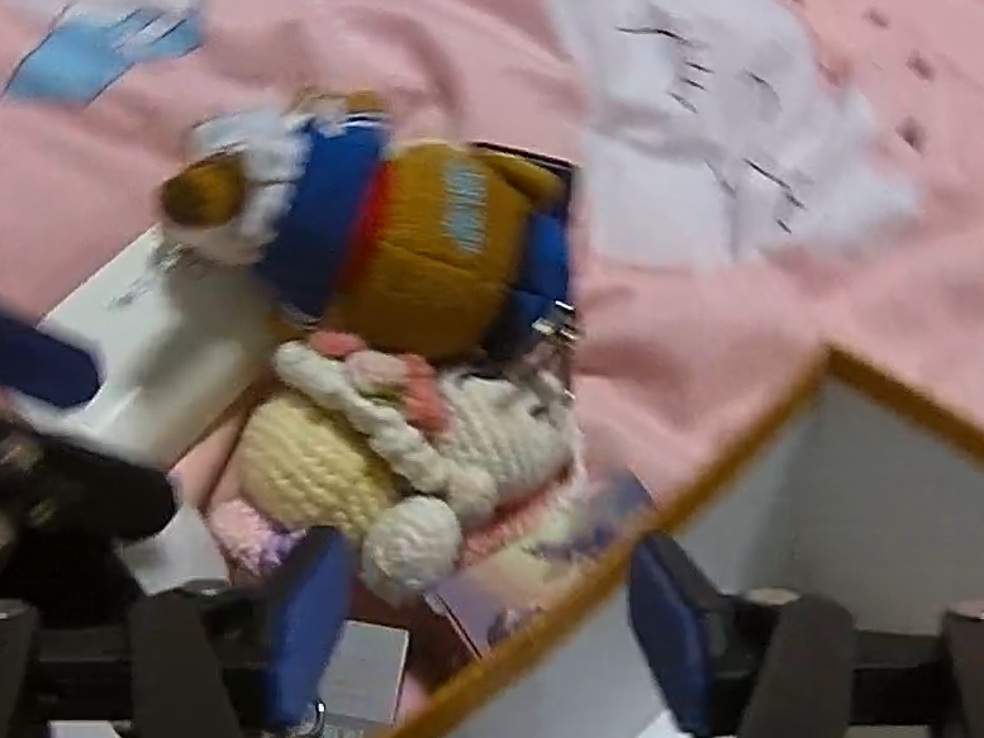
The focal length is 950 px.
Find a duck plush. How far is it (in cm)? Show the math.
Location: (433, 252)
Endpoints: (335, 328), (405, 143)
Span in the image = √((405 − 335)² + (328 − 143)²) = 198 px
Real span ≈ 6.1 cm
Distance from the camera = focal length × real span ÷ span in the image = 950 × 6.1 ÷ 198 = 29.3 cm
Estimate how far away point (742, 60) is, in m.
0.434
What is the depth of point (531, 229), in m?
0.300
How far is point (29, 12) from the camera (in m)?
0.317
